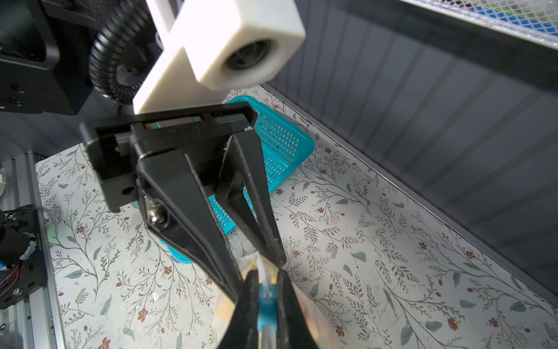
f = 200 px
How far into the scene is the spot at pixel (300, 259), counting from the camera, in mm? 407 millimeters
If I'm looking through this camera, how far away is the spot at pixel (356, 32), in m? 0.438 meters
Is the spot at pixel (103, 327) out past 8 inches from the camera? yes
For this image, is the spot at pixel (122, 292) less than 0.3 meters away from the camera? no
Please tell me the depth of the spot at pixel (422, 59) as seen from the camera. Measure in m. 0.370 meters
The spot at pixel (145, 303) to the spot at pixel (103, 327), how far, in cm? 7.1 centimeters
